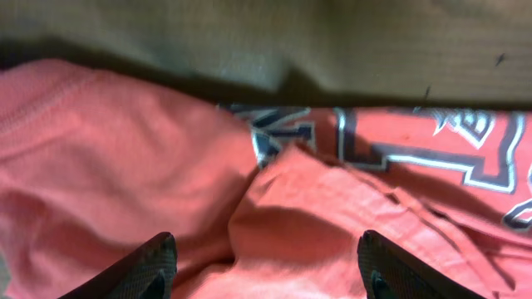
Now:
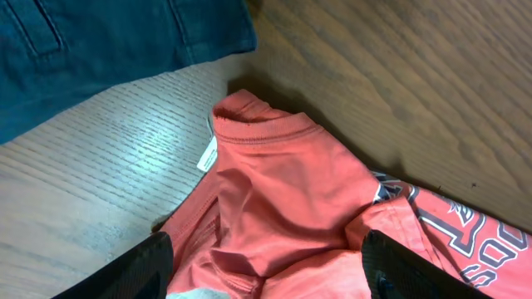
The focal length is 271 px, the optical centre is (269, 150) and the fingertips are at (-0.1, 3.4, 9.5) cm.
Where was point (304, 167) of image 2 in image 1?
[94, 152]
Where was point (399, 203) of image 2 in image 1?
[290, 158]
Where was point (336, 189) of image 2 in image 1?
[178, 168]
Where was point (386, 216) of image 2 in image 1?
[289, 184]
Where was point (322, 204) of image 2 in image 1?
[160, 201]
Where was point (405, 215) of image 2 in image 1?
[316, 174]
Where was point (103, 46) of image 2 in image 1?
out of view
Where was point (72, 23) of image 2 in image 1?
out of view
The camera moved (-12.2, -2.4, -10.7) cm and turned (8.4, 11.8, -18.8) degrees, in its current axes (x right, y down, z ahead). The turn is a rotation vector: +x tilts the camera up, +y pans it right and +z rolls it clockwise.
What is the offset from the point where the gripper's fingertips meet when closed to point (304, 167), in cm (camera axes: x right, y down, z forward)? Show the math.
Match in image 1: (94, 152)
Lens distortion: small
Corrected for the turn = (94, 152) rotated by (-8.4, -11.8, 18.8) degrees = (7, 118)
Shift in x = 7 - 304 = -297 px
Pixels from centre = 7 - 269 = -262 px
Depth = (focal length * move right - pixels from centre * move ahead) / shift = (271 * (-12.2) - (-262) * (-10.7)) / (-297) = (-3306.2 - 2803.4) / (-297) = -6109.6 / (-297) = 20.6 cm
Right of the camera = (x - centre x) * depth / focal length = (304 - 269) * 20.6 / 271 = 2.7 cm
Down from the camera = (y - centre y) * depth / focal length = (167 - 150) * 20.6 / 271 = 1.3 cm
Offset = (right, down, depth) - fingertips = (2.7, 1.3, 20.6) - (-0.1, 3.4, 9.5) = (2.8, -2.1, 11.1) cm
Is that point where the fingertips would close? no
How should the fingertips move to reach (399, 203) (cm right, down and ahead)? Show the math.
Match in image 1: (290, 158)
Lens distortion: small
Corrected for the turn = (290, 158) rotated by (-8.4, -11.8, 18.8) degrees = (224, 195)
Shift in x = 224 - 399 = -175 px
Pixels from centre = 224 - 269 = -45 px
Depth = (focal length * move right - pixels from centre * move ahead) / shift = (271 * (-12.2) - (-45) * (-10.7)) / (-175) = (-3306.2 - 481.5) / (-175) = -3787.7 / (-175) = 21.6 cm
Right of the camera = (x - centre x) * depth / focal length = (399 - 269) * 21.6 / 271 = 10.4 cm
Down from the camera = (y - centre y) * depth / focal length = (203 - 150) * 21.6 / 271 = 4.2 cm
Offset = (right, down, depth) - fingertips = (10.4, 4.2, 21.6) - (-0.1, 3.4, 9.5) = (10.5, 0.8, 12.1) cm
Is that point where the fingertips would close? no
